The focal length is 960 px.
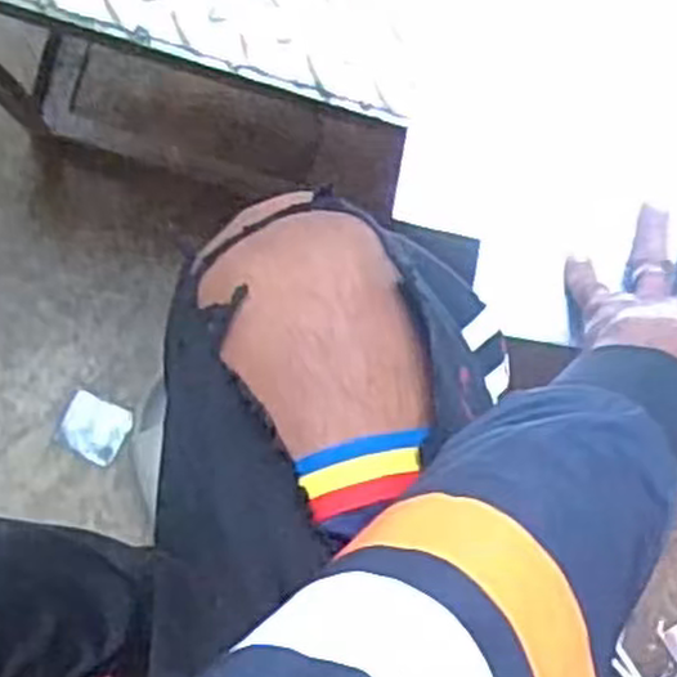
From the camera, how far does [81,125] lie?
873mm

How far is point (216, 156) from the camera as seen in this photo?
2.833 feet

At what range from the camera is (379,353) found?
34.5 cm

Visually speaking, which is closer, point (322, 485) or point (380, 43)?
point (322, 485)

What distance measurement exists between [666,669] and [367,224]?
58.1 centimetres

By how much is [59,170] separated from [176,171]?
9.6 centimetres

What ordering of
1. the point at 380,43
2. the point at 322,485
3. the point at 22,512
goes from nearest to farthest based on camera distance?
1. the point at 322,485
2. the point at 380,43
3. the point at 22,512

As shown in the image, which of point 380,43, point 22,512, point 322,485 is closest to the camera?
point 322,485

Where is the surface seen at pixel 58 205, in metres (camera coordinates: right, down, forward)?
(-0.227, -0.106, 0.870)

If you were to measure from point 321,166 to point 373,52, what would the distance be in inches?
12.08

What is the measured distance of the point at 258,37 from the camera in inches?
22.14

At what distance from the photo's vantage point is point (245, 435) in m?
0.329

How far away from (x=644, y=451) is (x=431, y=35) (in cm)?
33.7

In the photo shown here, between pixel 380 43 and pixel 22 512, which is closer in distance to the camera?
pixel 380 43

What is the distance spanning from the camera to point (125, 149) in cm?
86.9

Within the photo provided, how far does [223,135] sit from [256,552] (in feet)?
1.943

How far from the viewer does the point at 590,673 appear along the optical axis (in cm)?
25.8

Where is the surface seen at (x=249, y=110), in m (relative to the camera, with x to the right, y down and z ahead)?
(-0.070, -0.189, 0.863)

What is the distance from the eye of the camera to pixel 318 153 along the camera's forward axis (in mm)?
869

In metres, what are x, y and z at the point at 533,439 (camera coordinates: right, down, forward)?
(0.061, 0.031, 0.291)

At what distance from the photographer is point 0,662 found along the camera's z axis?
21.74 inches

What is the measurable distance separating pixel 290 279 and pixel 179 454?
0.077 meters
